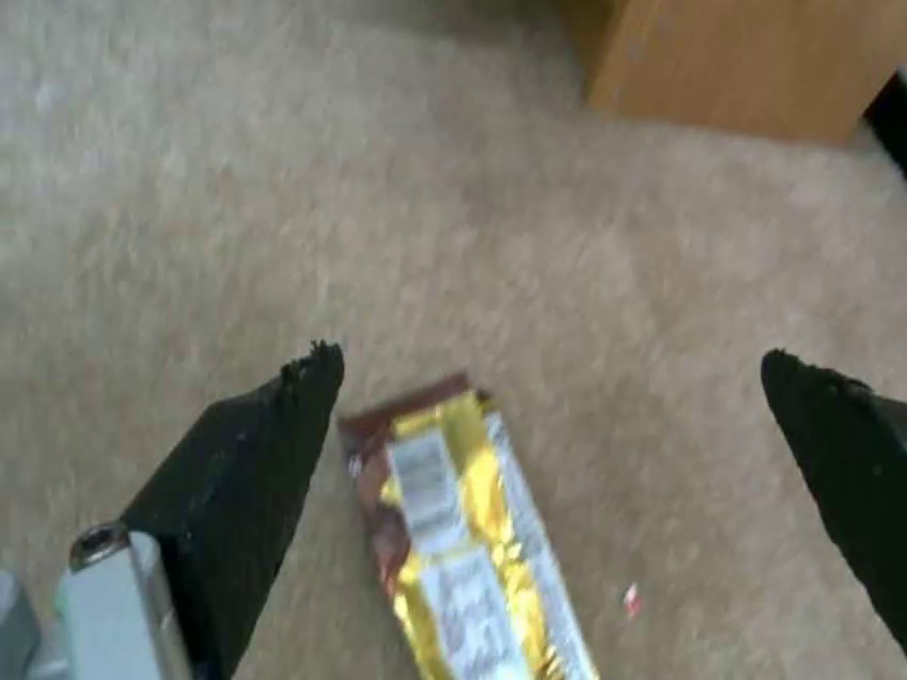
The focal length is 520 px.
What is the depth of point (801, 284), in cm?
40.7
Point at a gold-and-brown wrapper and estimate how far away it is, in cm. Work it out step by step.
Position in the image: (470, 534)
Endpoints: (387, 593), (545, 530)
Span in pixels = sqrt((545 - 387)^2 + (593 - 530)^2) = 170 px
Physical span: about 6.7 cm
Depth = focal length * physical span / span in pixels = 520 * 6.7 / 170 = 20.5 cm
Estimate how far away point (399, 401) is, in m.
0.235
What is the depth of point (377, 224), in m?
0.282
